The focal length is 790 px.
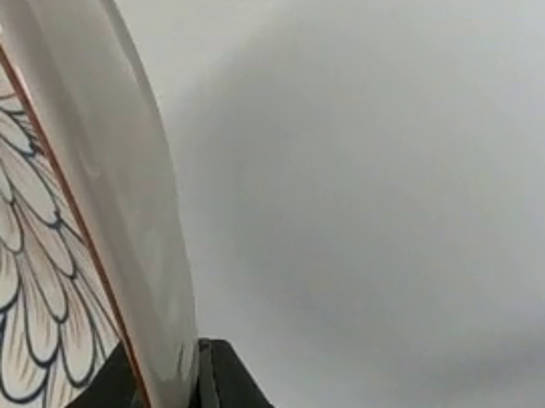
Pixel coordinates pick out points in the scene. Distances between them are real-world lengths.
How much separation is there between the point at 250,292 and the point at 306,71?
0.413 feet

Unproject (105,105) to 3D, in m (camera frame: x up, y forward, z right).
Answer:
(0.013, 0.104, -0.022)

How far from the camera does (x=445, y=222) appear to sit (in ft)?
1.31

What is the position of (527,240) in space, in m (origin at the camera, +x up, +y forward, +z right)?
(-0.017, 0.380, 0.117)

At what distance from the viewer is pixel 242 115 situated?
17.94 inches

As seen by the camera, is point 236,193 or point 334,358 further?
point 236,193

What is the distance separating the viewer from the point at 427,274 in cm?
40.1

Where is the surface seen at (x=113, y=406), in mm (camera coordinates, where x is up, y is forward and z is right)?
(-27, 101, -21)

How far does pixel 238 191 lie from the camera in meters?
0.45

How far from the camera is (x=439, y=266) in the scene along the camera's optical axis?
39.8 centimetres

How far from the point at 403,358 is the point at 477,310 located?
0.04m

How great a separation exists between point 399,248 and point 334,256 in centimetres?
3.5

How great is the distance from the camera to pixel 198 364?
120 millimetres

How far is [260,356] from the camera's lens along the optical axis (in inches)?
17.45

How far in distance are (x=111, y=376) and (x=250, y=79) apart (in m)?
0.35

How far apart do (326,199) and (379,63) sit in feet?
0.25

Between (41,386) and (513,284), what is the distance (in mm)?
250

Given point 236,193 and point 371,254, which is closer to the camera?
point 371,254

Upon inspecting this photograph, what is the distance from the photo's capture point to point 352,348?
0.42 metres

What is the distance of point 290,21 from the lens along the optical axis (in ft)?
1.45
